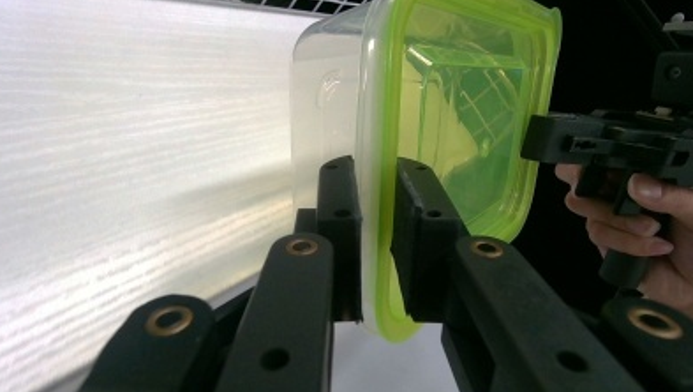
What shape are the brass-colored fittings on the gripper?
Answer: Round
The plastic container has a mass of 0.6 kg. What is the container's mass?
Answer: 0.6 kg
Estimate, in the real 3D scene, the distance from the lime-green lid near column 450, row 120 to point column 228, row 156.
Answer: 27.7cm
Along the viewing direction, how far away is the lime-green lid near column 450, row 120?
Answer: 19.6cm
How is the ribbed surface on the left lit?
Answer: Brightly, nearly washed out
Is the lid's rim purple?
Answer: Green
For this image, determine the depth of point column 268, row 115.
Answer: 46.1cm
